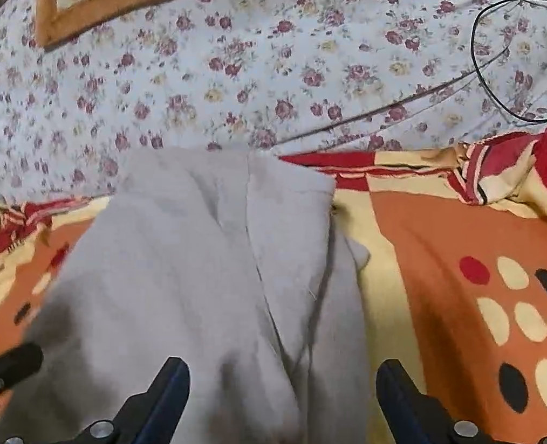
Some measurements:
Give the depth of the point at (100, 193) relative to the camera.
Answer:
515 mm
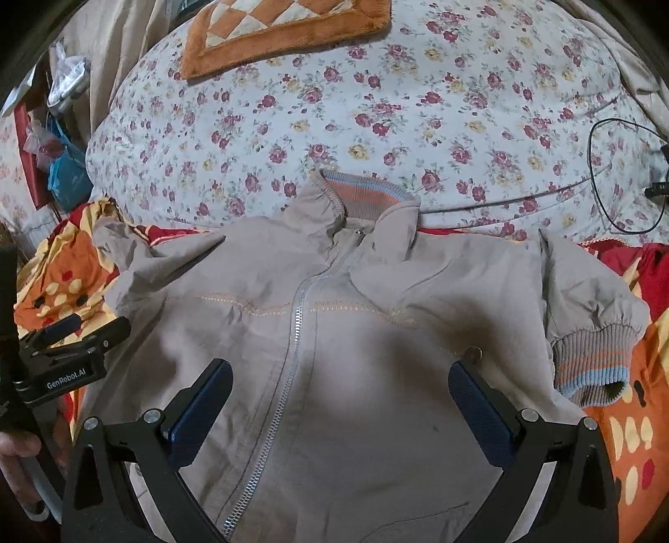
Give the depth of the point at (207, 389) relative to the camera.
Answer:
83 mm
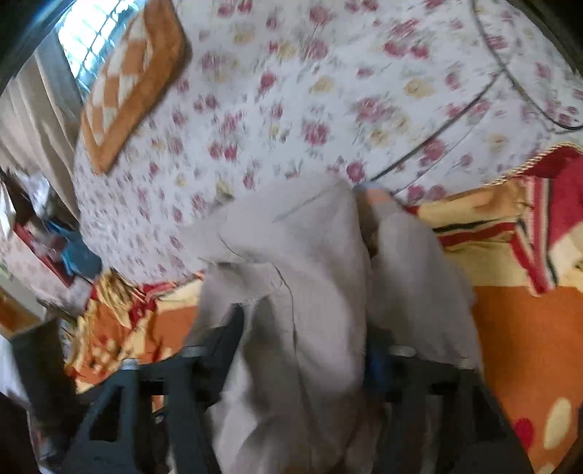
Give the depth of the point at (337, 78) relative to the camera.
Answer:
184 mm
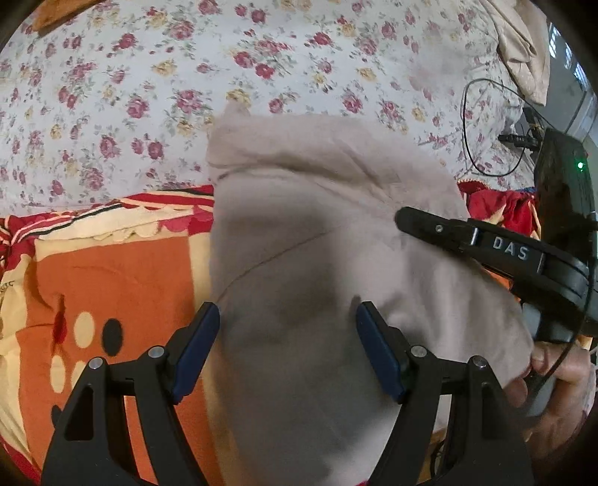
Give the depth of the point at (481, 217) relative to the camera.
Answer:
271 mm
